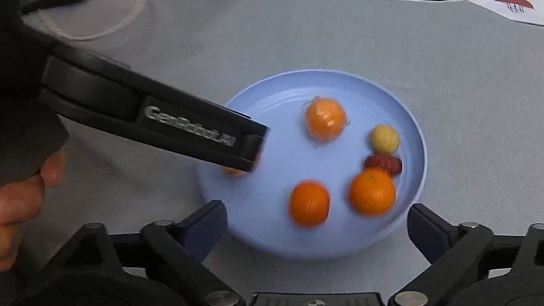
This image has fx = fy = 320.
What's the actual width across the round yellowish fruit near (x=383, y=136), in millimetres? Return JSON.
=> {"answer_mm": 26}
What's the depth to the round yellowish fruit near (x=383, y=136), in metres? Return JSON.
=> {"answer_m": 0.28}
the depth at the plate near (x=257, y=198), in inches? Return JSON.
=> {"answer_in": 10}
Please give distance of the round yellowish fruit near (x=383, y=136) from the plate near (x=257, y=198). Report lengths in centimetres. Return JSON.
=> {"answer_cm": 12}
